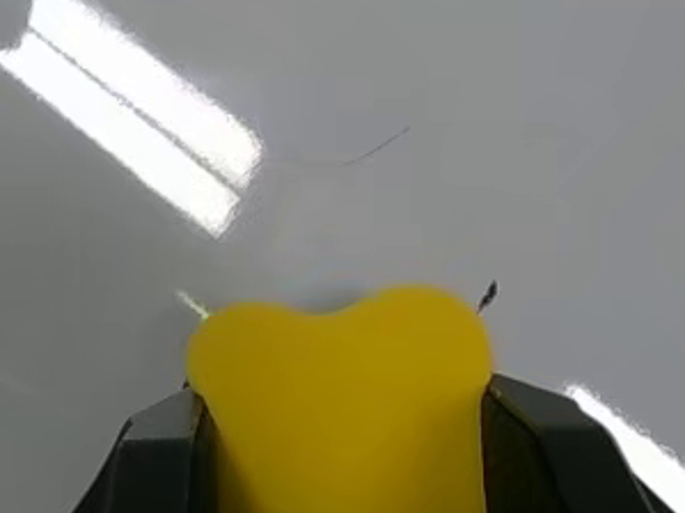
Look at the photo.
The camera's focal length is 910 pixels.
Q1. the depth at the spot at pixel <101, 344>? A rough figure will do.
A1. The spot at pixel <101, 344> sits about 12 centimeters away.

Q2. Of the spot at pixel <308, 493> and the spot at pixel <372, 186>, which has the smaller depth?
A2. Looks like the spot at pixel <308, 493>.

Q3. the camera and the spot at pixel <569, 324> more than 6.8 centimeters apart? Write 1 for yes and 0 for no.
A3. 1

